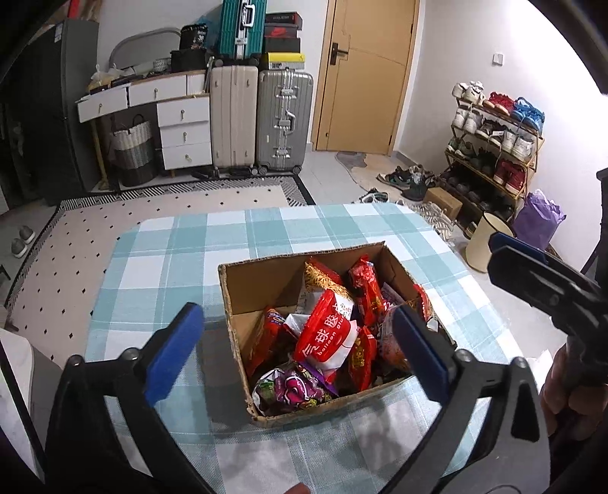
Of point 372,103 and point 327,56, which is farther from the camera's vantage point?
point 372,103

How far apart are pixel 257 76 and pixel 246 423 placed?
1.583m

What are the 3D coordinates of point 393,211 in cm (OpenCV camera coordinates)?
(23.9, -7.0, 55.3)

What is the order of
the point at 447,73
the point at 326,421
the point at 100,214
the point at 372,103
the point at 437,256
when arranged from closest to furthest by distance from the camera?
the point at 326,421, the point at 437,256, the point at 100,214, the point at 447,73, the point at 372,103

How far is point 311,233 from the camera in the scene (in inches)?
17.80

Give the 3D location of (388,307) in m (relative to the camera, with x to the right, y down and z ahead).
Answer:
(0.099, 0.075, 0.236)

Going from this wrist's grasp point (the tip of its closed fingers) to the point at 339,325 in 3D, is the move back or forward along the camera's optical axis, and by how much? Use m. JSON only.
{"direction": "forward", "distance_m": 0.045}

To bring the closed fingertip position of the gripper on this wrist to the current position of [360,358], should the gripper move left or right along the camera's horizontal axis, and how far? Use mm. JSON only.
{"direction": "right", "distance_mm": 58}

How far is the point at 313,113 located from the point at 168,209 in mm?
1482

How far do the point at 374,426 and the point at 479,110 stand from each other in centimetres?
179.7

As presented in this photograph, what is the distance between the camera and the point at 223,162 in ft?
4.897

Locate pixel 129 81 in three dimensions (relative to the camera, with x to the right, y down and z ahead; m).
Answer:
(-1.063, -0.996, 0.915)

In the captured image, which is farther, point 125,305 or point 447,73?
point 447,73

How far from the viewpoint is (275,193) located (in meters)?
1.449

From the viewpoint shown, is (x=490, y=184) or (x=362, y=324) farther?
(x=490, y=184)

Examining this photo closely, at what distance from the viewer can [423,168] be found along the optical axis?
1.847 meters

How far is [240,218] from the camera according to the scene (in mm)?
465

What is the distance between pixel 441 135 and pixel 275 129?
1486 mm

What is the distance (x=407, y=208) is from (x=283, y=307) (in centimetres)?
45.2

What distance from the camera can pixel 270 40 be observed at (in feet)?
3.693

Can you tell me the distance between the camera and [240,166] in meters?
1.547

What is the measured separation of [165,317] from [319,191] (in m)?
1.362

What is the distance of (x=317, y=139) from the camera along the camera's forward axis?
2.076 metres

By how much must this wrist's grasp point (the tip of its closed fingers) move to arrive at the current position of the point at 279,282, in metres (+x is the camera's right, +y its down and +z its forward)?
(-0.021, 0.016, 0.137)

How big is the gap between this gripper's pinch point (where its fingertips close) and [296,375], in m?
0.090

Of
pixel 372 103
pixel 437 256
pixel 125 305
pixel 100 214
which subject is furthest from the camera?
pixel 372 103

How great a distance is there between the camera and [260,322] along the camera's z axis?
11.26 inches
